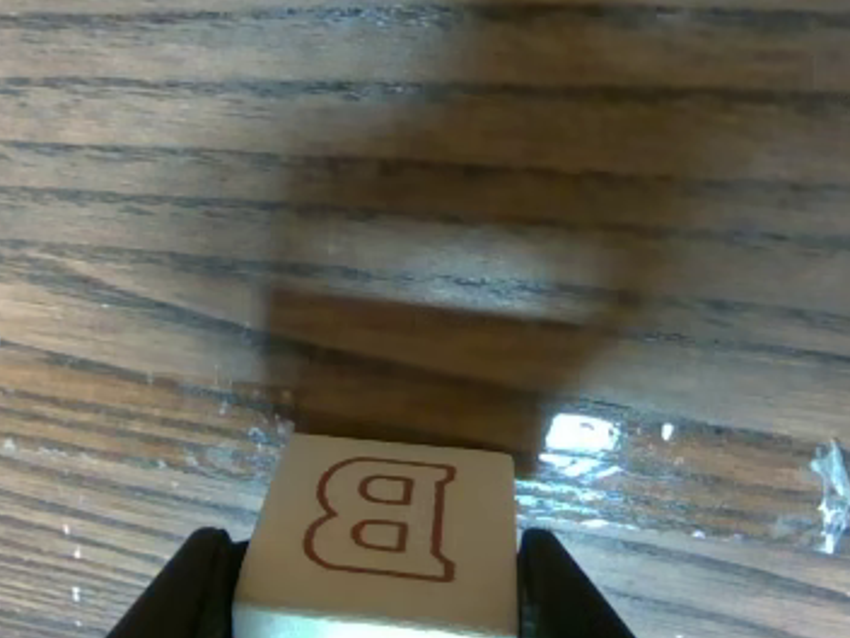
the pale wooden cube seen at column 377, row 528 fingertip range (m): 0.01
